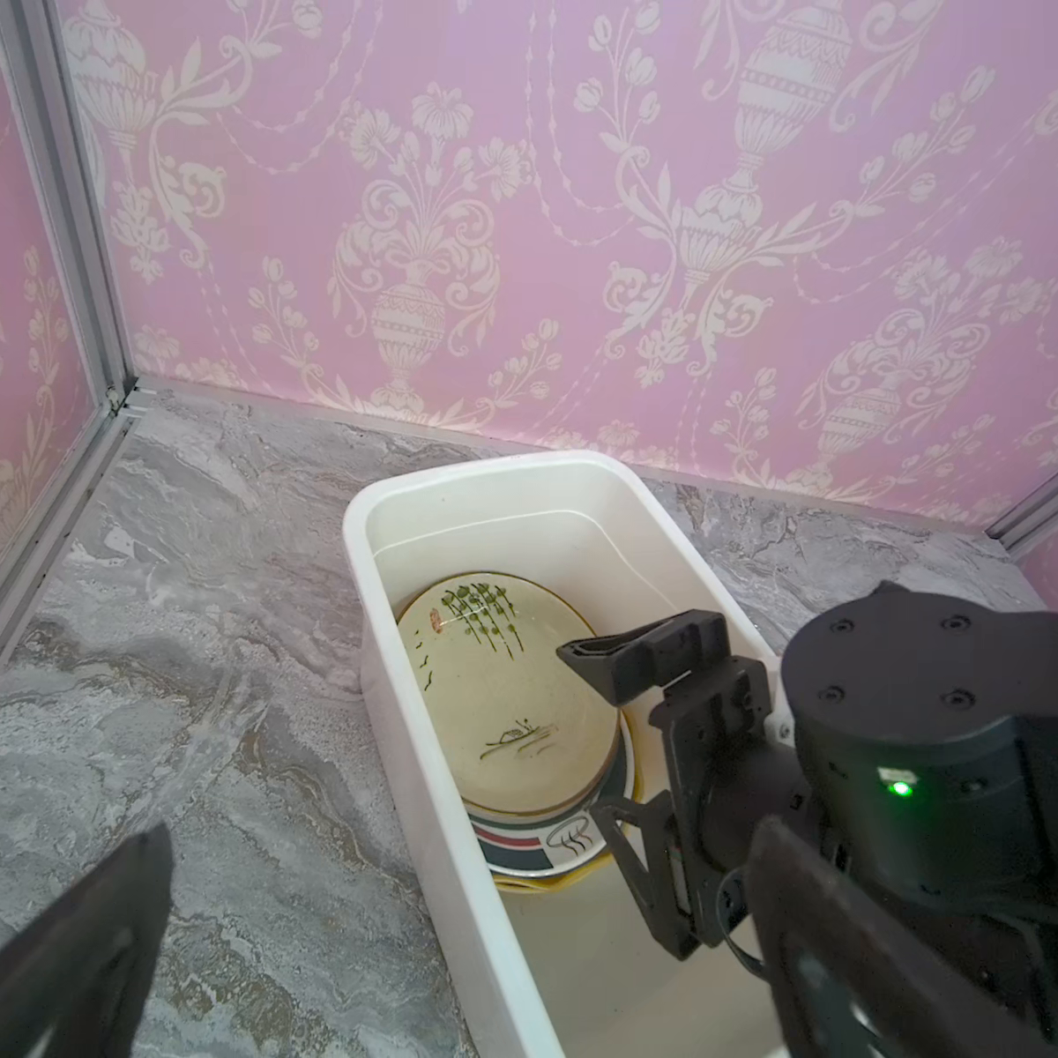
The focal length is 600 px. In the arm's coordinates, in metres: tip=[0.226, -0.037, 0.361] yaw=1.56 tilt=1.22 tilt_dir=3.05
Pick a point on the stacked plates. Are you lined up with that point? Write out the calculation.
Stacked plates: pixel (497, 696)
Going straight down, the gripper lands at: (317, 1044)
Error right in the image: about 0.103 m
Error up in the image: about 0.188 m
Image right, in the arm's axes = (cos(yaw), sin(yaw)) = (cos(1.56), sin(1.56)) = (0.011, 1.000)
Image up, in the arm's axes = (-sin(yaw), cos(yaw)) = (-1.000, 0.011)
Move = error right * image right + error up * image up = 0.103 * (0.011, 1.000) + 0.188 * (-1.000, 0.011) = (-0.187, 0.105) m
New position = tip + move = (0.226, -0.037) + (-0.187, 0.105) = (0.039, 0.068) m
Distance to move = sqrt((-0.187)^2 + 0.105^2) = 0.214 m
Lined up (within 0.02 m)? 0.214 >= 0.02, so no
